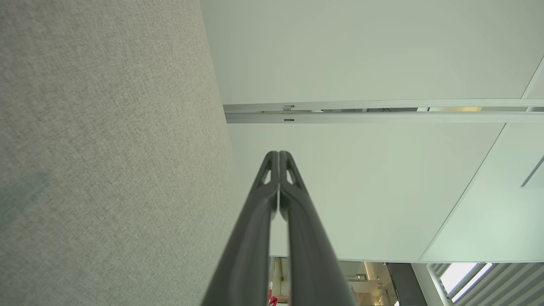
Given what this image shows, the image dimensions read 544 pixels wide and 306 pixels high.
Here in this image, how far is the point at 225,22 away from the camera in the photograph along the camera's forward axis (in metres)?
0.581

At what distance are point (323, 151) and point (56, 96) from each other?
75.8 cm

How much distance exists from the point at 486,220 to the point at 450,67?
2.648 ft

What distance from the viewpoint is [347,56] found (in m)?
0.609

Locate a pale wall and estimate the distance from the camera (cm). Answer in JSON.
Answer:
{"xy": [361, 55], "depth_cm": 60.8}

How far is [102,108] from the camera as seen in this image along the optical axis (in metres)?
0.151

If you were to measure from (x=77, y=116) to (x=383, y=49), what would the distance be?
703 millimetres

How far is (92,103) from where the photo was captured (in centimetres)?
14.4

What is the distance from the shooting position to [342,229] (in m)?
1.055

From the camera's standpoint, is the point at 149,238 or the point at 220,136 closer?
the point at 149,238

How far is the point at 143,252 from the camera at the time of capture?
0.188 m

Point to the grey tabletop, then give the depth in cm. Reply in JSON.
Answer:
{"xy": [106, 149], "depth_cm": 15.4}

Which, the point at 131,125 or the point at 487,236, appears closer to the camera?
the point at 131,125

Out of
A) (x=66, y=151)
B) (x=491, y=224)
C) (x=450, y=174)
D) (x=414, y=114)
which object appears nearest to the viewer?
(x=66, y=151)

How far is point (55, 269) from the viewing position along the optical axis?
4.70 inches

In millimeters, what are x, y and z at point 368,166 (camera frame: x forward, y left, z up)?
(823, -387, -80)

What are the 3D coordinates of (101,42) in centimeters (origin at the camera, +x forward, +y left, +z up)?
(14.9, 12.8, 7.8)

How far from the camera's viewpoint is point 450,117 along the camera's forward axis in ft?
2.229

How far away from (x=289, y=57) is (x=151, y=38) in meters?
0.480
